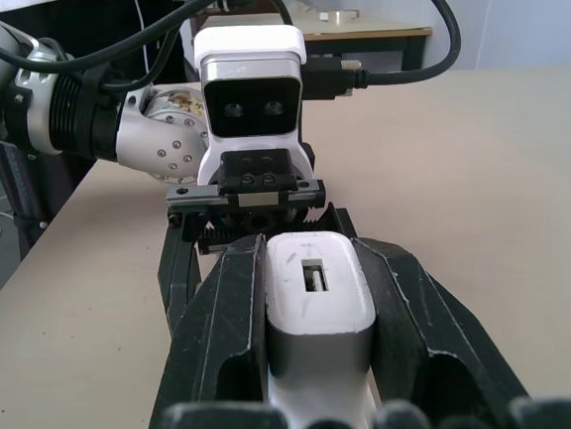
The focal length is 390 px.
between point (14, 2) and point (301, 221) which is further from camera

point (14, 2)

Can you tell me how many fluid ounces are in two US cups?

Two US cups hold 16 US fluid ounces.

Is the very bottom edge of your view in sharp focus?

No, the dark shapes along the bottom edge look blurry.

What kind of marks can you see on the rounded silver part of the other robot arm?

Small round screw-like dots

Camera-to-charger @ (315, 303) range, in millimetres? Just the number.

79

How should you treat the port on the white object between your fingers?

Keep it clean and dry

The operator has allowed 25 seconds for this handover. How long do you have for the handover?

You have 25 seconds for the handover.

